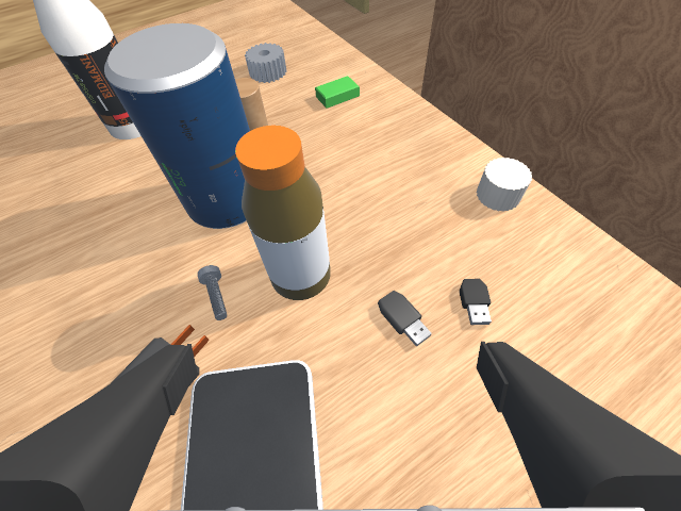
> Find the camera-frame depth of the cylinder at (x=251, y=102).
312 mm
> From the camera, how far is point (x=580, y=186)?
651 mm
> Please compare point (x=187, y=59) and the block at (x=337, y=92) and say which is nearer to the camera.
point (x=187, y=59)
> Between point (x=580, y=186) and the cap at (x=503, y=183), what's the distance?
492 mm
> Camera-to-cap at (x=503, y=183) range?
270 mm
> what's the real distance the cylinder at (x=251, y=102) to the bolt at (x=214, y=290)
166 mm
